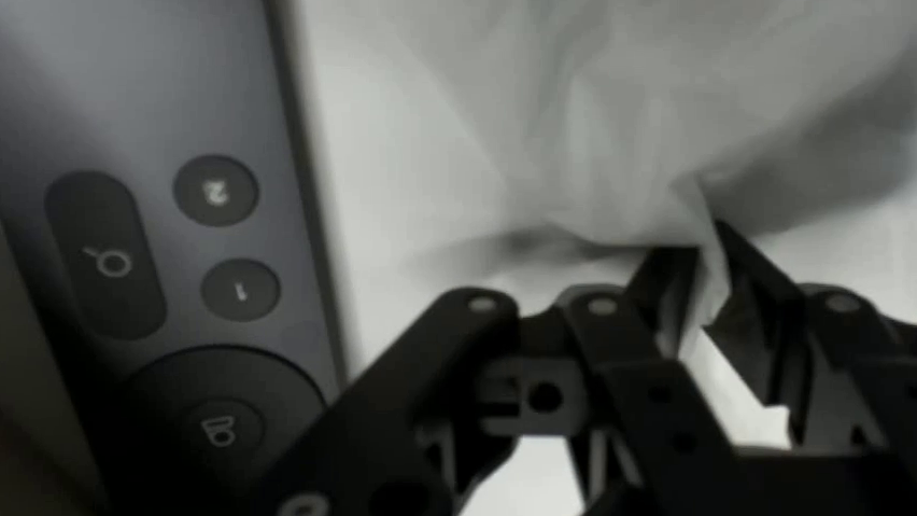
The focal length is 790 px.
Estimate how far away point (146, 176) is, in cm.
12.6
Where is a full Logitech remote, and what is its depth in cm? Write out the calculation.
Location: (121, 71)
Opposite edges: (10, 243), (298, 128)
Size in the image = sqrt((298 - 10)^2 + (243 - 128)^2) = 310 px
Physical size ≈ 4.9 cm
Depth = focal length * physical size / size in the image = 790 * 4.9 / 310 = 12.5 cm
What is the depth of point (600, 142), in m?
0.150
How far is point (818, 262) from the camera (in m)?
0.175
